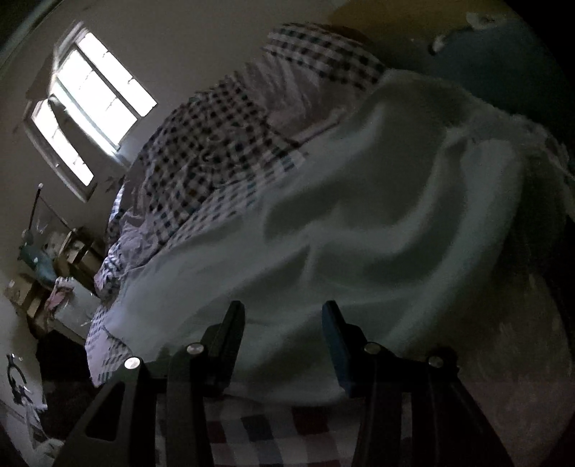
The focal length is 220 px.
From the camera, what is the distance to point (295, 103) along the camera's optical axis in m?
0.546

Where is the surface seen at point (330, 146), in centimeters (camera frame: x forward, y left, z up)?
(21.1, -4.9, 11.0)

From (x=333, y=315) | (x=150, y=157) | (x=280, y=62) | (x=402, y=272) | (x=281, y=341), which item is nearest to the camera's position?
(x=333, y=315)

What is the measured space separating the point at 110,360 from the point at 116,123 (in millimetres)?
1458

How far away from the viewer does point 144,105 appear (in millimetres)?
968

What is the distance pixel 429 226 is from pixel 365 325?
75mm

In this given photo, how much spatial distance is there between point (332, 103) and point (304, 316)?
560mm

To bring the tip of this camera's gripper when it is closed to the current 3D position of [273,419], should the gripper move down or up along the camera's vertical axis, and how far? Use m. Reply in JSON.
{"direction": "down", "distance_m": 0.091}

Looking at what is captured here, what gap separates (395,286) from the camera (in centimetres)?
13.1

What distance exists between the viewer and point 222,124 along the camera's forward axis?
2.252 ft

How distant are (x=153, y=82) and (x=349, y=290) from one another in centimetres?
143.3

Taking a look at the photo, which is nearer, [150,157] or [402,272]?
[402,272]

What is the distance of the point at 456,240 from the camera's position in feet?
0.334

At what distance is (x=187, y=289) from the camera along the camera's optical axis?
361 mm

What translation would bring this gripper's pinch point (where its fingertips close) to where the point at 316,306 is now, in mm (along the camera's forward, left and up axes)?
(27, -22, -4)

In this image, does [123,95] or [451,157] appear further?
[123,95]

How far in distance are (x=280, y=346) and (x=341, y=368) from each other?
0.250ft

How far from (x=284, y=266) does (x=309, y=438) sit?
144mm

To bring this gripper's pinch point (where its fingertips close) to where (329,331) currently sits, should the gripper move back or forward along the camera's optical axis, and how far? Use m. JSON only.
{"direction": "back", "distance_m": 0.027}

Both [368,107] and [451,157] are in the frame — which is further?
[368,107]

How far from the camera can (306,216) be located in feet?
0.716

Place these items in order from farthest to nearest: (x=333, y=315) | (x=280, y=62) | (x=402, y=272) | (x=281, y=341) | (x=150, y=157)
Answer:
(x=150, y=157)
(x=280, y=62)
(x=281, y=341)
(x=402, y=272)
(x=333, y=315)

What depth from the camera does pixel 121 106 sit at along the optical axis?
0.925 meters

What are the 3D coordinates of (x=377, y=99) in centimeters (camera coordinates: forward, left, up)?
(15.7, -8.7, 14.0)

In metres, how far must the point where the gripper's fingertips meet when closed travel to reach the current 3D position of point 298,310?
0.037

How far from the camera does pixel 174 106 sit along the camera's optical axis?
941 millimetres

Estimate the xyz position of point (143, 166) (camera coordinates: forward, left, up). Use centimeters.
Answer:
(78.2, 61.6, 37.1)
